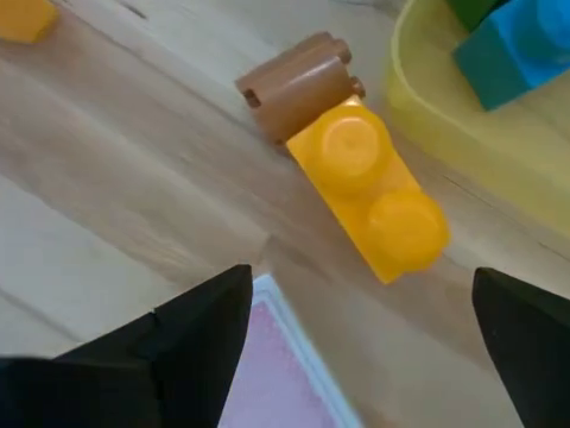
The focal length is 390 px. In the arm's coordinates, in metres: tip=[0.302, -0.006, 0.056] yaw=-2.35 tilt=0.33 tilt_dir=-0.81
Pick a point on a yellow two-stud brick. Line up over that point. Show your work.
Yellow two-stud brick: at (371, 195)
Where the gripper would land: (350, 252)
Gap right in the image ≈ 0.004 m
Gap up in the image ≈ 0.025 m
Image right, in the arm's axes = (cos(yaw), sin(yaw)) = (cos(-2.35), sin(-2.35)) = (-0.703, -0.711)
Image up, in the arm's axes = (-sin(yaw), cos(yaw)) = (0.711, -0.703)
Move = gap right * image right + gap up * image up = 0.004 * (-0.703, -0.711) + 0.025 * (0.711, -0.703) = (0.015, -0.020) m
Target = tip + move = (0.302, -0.006) + (0.015, -0.020) = (0.317, -0.026) m
Distance to move = sqrt(0.015^2 + (-0.020)^2) = 0.025 m
Lined up before moving (within 0.02 m)? 0.025 >= 0.02, so no
